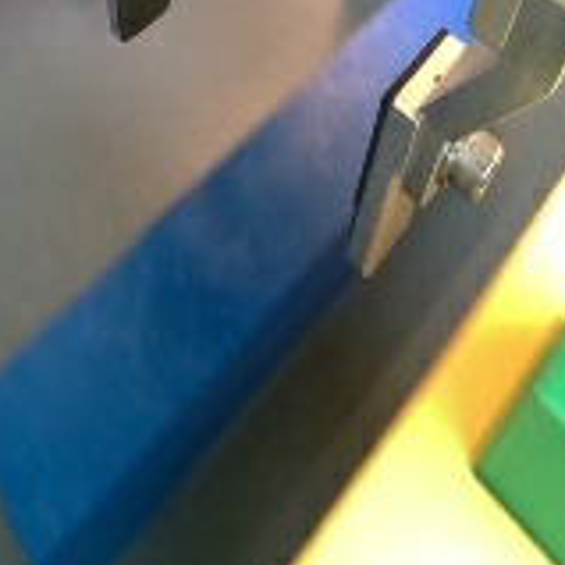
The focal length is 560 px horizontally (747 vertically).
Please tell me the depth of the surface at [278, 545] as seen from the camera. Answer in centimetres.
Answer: Around 15.8 cm
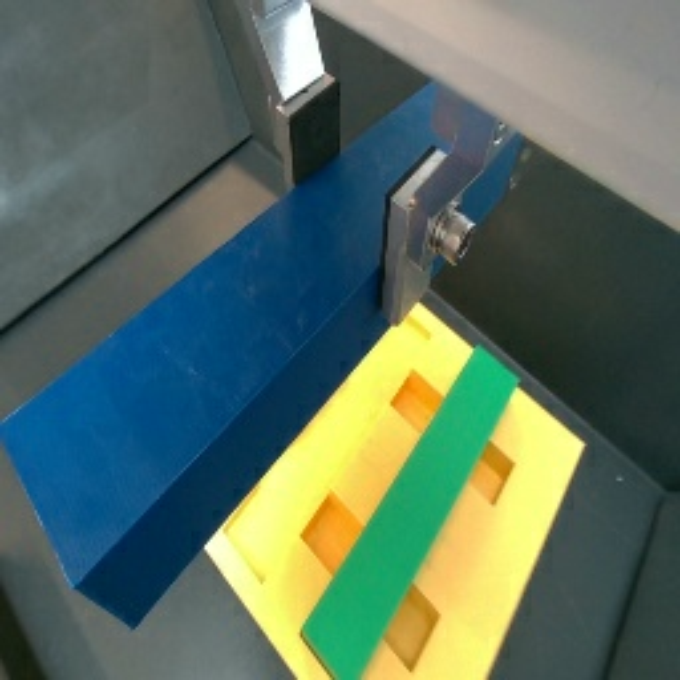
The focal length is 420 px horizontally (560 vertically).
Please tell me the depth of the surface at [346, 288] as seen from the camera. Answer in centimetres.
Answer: Around 13.3 cm
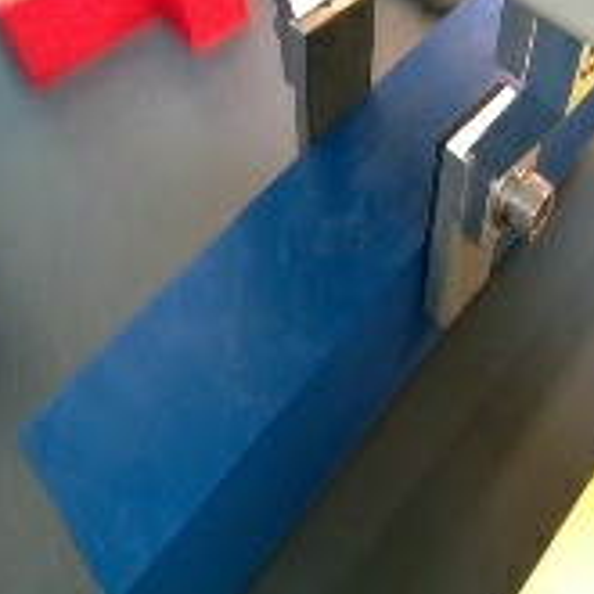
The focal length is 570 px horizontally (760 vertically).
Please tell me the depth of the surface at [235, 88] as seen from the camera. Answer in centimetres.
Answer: Around 24.6 cm
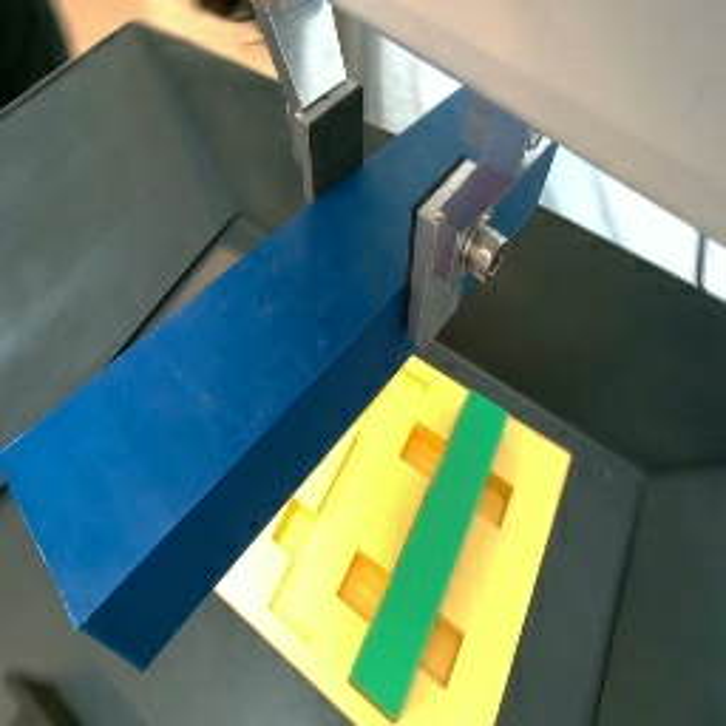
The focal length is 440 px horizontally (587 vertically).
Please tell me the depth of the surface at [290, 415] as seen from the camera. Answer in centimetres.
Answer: Around 11.3 cm
